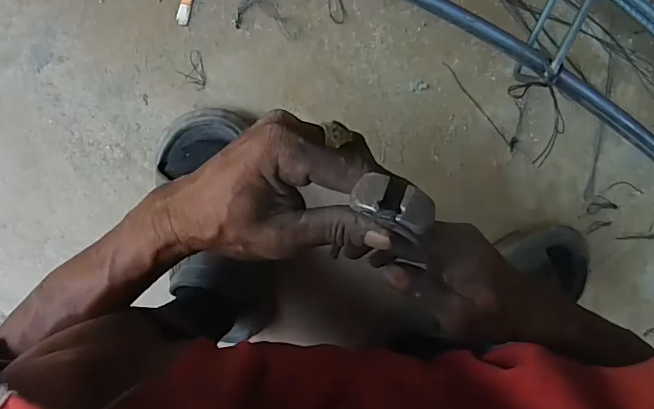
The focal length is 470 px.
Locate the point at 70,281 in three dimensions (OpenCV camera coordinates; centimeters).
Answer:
(-15.6, 4.8, 25.7)

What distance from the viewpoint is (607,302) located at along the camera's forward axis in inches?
18.56

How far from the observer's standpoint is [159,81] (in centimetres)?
42.7

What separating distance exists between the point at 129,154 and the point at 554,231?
1.450 ft

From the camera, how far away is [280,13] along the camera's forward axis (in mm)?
389

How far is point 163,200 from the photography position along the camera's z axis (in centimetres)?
24.2

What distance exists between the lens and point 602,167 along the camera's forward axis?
0.42 metres

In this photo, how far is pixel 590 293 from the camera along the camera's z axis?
18.69 inches

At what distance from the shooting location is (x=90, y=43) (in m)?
0.41

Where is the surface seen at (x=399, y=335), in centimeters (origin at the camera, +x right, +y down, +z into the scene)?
(7.6, 13.0, 46.2)

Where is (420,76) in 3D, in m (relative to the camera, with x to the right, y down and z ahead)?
(0.085, -0.112, 0.403)

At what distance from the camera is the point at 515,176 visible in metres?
0.43

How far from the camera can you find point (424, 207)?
0.20 meters
